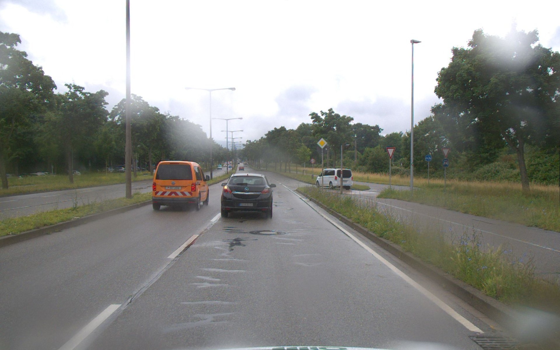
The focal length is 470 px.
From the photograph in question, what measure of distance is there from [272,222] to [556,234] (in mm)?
7507

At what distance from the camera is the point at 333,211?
58.3 ft

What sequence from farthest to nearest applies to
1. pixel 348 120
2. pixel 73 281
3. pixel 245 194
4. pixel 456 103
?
pixel 348 120, pixel 456 103, pixel 245 194, pixel 73 281

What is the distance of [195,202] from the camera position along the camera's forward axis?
55.0 feet

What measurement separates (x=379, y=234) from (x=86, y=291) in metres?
6.74

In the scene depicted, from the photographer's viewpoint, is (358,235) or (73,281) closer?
(73,281)

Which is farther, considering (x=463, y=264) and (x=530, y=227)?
(x=530, y=227)

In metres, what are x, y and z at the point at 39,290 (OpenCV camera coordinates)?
(-3.07, 1.41, 5.91)

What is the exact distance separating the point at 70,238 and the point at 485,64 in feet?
91.1

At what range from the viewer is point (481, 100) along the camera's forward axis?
31191 millimetres

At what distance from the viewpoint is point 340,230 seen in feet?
42.0

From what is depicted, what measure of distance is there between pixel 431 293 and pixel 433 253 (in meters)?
1.78

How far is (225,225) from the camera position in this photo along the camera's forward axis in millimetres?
13598

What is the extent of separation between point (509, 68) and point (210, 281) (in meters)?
29.9

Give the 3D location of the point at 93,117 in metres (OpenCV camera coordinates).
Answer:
(-17.92, -4.86, 44.19)

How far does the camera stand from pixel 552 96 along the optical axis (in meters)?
33.5

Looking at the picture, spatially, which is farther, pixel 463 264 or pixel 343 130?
pixel 343 130

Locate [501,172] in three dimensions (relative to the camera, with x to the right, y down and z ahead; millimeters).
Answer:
(31795, 29, 69007)

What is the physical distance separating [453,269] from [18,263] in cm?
678

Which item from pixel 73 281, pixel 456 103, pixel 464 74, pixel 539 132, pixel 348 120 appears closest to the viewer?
pixel 73 281

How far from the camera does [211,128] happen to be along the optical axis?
53305 millimetres

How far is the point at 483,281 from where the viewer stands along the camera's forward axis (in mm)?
5928

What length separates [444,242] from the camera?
825 cm
